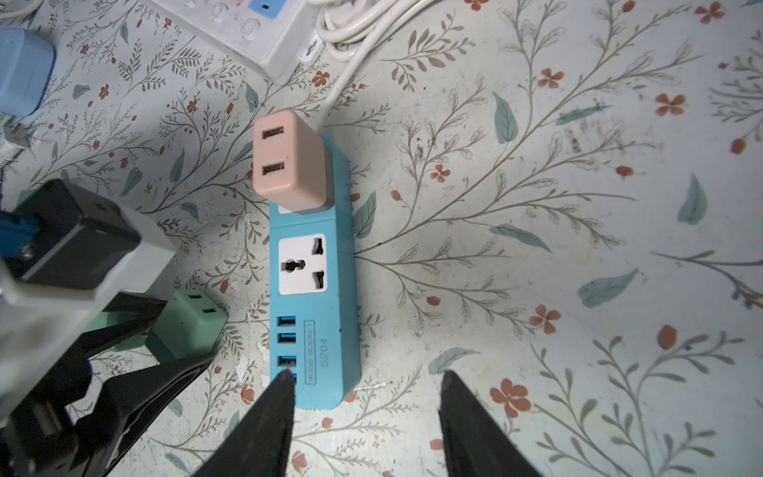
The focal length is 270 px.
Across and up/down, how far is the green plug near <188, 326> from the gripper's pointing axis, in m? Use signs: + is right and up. -0.127, -0.056
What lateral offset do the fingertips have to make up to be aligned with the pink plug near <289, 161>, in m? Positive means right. -0.036
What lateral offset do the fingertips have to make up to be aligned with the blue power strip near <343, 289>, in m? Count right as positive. -0.013
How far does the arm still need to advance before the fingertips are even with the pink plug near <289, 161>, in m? 0.068
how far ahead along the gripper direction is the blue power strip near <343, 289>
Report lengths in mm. 71
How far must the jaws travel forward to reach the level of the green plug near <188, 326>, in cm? 8.3
